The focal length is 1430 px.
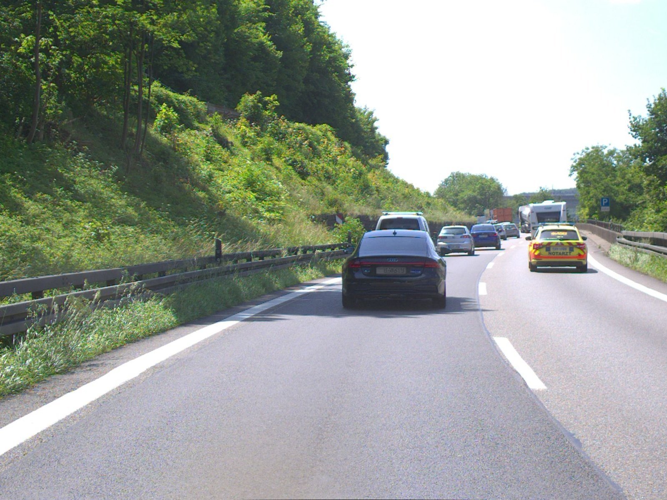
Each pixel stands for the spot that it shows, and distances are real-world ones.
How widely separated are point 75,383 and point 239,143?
45.3 metres

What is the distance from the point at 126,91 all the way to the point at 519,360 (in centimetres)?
3373

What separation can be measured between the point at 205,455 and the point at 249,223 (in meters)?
37.4

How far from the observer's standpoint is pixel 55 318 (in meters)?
15.0

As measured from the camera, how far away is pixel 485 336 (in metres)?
19.8

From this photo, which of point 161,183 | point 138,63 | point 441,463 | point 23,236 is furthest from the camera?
point 138,63

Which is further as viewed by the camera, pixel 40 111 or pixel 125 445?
pixel 40 111

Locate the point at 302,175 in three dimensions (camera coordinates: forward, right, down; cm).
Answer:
(6009, -129, -313)

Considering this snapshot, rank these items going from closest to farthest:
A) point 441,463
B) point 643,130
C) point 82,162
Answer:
1. point 441,463
2. point 82,162
3. point 643,130

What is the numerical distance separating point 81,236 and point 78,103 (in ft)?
39.9

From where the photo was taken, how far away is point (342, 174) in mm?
70936

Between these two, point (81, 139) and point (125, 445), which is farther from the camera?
point (81, 139)

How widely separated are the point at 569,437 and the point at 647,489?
203 centimetres

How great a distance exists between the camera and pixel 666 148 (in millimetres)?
75458

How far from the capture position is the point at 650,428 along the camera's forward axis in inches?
430

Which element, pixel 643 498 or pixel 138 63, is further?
pixel 138 63

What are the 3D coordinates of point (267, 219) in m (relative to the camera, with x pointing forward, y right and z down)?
(48.74, -2.24, -1.04)

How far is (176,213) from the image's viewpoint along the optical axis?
43.4 m

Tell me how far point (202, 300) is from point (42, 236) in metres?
12.3

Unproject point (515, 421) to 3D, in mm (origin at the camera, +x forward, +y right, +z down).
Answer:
(11235, 1430, 1338)

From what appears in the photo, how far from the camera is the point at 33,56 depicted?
47.8 meters

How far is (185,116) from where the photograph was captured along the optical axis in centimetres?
5465

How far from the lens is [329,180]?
2596 inches
